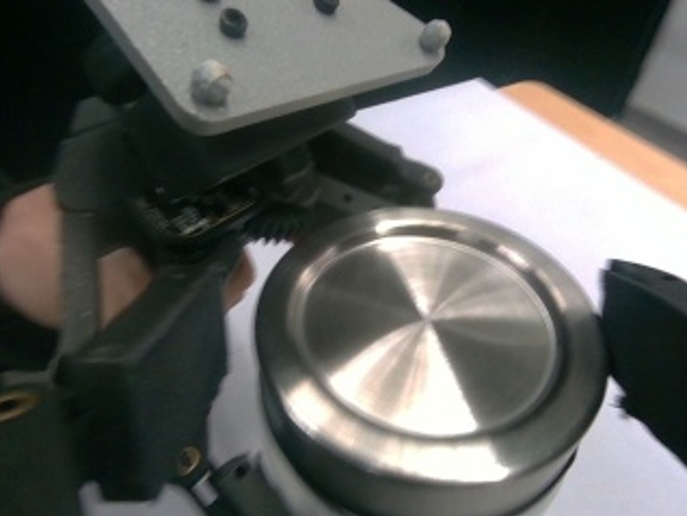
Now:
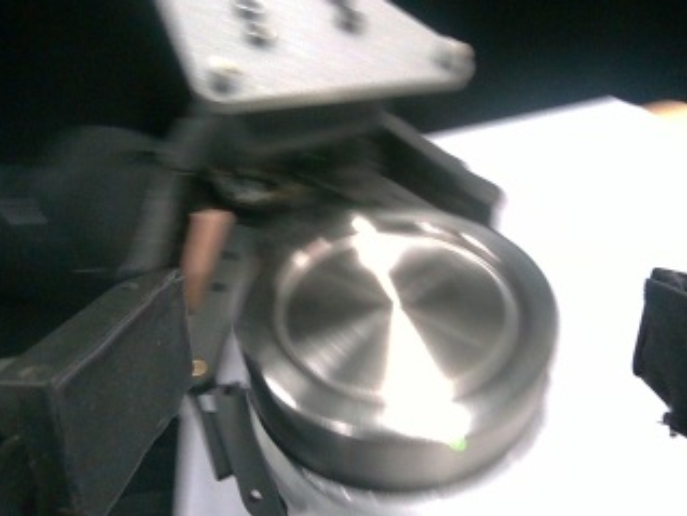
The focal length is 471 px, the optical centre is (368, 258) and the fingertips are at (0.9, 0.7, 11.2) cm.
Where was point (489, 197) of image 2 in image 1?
[431, 183]
